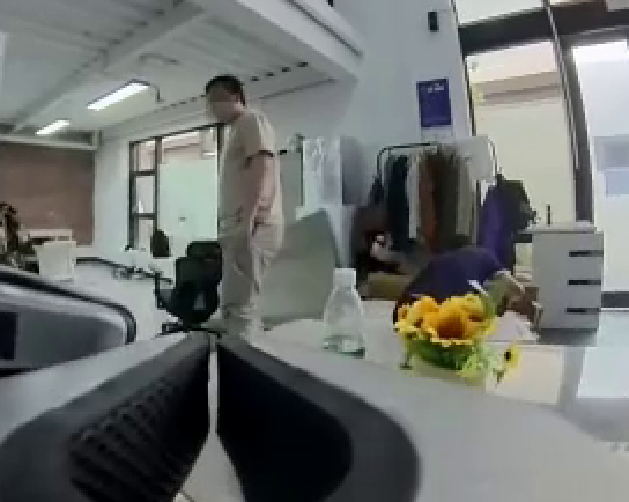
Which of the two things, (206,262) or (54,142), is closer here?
(206,262)

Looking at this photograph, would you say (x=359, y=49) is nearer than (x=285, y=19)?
No

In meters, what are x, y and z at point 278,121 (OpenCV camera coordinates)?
(-0.390, -1.549, 4.008)

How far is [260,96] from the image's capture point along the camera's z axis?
402.2cm

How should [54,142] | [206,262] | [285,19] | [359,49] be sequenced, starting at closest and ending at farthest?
[285,19], [206,262], [359,49], [54,142]

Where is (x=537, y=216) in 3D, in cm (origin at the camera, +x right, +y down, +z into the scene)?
(186.7, -21.1, 284.7)

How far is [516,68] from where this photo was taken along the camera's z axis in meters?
3.060

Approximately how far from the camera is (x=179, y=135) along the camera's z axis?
5.095 m

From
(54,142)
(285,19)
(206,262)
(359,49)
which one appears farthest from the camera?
(54,142)

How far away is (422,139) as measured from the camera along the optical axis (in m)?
3.278

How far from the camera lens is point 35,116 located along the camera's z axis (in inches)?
145.53

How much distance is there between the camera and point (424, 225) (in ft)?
9.675

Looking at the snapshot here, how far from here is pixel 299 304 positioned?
130.45 inches

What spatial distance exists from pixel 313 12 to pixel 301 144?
131.1cm

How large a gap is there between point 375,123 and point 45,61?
362.4 centimetres

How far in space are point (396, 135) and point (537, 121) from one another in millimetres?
1369

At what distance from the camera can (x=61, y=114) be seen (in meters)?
4.020

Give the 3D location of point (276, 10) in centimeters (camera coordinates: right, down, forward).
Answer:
(-19.9, -174.4, 216.6)

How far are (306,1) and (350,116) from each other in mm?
1373

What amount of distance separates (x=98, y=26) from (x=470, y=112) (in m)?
3.537

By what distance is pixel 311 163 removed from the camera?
11.397ft

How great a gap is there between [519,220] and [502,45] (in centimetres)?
173.2

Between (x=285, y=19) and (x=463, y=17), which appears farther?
(x=463, y=17)
